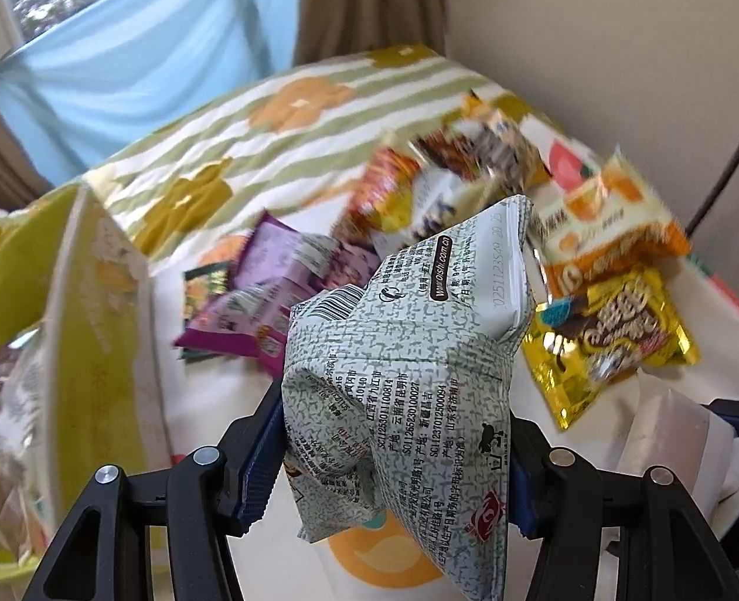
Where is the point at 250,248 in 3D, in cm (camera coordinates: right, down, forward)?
(-8.7, -3.7, 25.2)

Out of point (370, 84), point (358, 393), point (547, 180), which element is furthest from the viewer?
point (370, 84)

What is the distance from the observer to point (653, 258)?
7.74 inches

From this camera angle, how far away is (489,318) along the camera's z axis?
0.279 ft

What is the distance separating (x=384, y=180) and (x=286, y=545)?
0.800 feet

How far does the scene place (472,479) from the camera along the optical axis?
0.070m

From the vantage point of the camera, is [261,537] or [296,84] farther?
[296,84]

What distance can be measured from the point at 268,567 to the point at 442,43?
1443mm

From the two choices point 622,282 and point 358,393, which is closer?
point 358,393

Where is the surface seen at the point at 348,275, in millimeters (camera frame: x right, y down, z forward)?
(-14, -16, 239)

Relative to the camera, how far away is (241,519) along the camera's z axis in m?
0.064

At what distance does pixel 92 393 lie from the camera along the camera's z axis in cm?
15.6

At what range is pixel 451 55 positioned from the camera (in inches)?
42.23

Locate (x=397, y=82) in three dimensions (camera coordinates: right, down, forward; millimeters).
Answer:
(68, -576, 832)

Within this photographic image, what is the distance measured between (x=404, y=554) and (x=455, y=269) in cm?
17.0

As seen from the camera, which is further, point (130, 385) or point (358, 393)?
point (130, 385)

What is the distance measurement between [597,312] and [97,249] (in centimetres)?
35.4

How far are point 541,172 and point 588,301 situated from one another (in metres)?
0.155

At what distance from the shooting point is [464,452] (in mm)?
71

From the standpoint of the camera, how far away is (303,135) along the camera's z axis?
2.480ft

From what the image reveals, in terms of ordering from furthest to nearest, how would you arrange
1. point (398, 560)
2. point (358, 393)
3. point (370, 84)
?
point (370, 84) > point (398, 560) > point (358, 393)

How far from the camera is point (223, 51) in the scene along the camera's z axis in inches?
40.94

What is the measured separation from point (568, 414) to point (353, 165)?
59.7 cm
